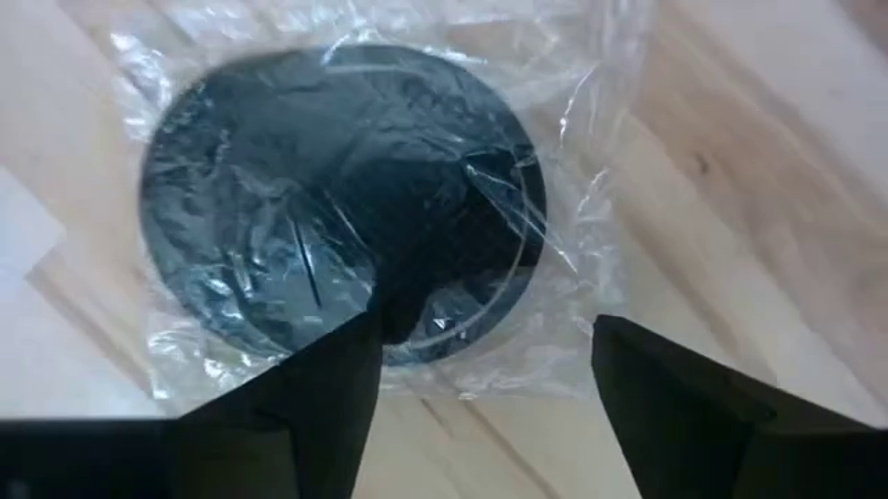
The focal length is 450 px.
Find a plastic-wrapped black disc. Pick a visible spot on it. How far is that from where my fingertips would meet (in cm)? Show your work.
Where the fingertips would meet: pixel (488, 328), depth ≈ 10.9 cm
Plastic-wrapped black disc: pixel (343, 194), depth ≈ 10.9 cm
Ahead = object depth - fingertip depth = 10.9 - 10.9 = 0.0 cm
Right of the fingertips ≈ -3.5 cm
Down from the fingertips ≈ -3.2 cm
Distance = √(ahead² + right² + down²) = √(0.0² + (-3.5)² + (-3.2)²) = 4.7 cm
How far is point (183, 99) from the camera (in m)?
0.12
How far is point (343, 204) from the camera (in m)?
0.11
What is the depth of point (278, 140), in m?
0.11
